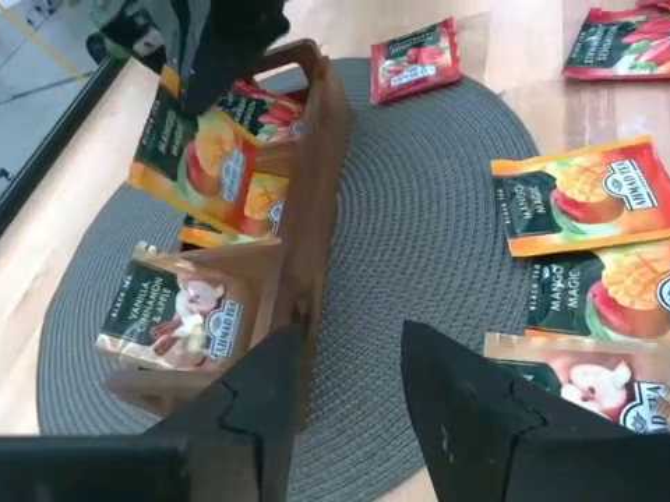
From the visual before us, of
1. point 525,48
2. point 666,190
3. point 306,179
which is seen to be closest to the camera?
point 666,190

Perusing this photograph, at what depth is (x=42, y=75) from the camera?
3171 millimetres

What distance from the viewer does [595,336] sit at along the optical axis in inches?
7.64

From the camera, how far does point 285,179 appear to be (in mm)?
291

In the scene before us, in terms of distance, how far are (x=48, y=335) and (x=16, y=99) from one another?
146.96 inches

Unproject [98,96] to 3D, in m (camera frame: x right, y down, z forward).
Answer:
(-0.314, -0.205, 0.577)

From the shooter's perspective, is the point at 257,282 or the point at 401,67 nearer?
the point at 257,282

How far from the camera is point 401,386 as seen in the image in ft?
0.70

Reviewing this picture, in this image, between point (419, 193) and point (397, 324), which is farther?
point (419, 193)

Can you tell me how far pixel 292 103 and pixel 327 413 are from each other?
213mm

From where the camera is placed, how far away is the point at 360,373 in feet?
0.74

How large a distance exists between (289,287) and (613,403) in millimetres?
145

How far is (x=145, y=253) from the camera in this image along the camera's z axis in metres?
0.24

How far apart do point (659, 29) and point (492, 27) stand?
0.11m

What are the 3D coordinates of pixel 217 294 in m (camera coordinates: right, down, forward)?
(-0.067, 0.025, 0.252)

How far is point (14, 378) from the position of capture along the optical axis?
32.4 cm

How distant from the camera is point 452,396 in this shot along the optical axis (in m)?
0.08
